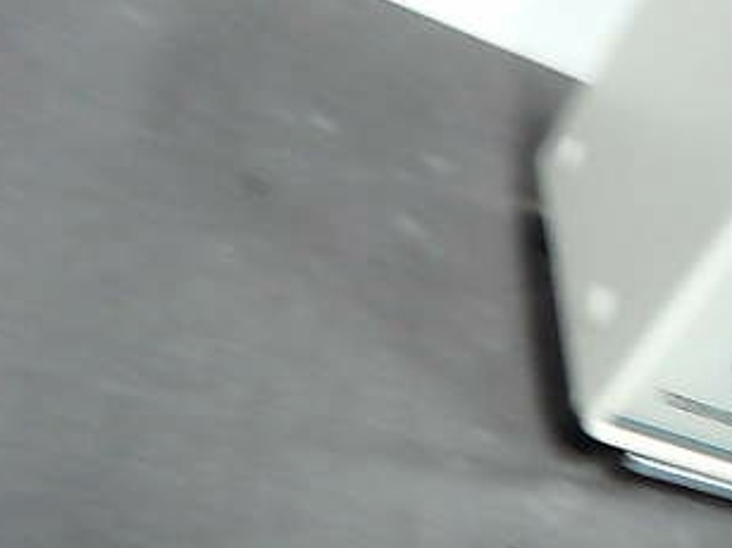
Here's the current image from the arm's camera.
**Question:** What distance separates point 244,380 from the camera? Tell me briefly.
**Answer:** It's 39.7 centimeters away.

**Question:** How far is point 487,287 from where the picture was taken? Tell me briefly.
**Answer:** Depth: 50.7 centimeters.

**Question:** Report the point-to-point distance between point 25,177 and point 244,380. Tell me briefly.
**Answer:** I'd say 12.3 centimeters.

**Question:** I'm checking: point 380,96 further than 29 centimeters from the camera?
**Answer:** Yes.

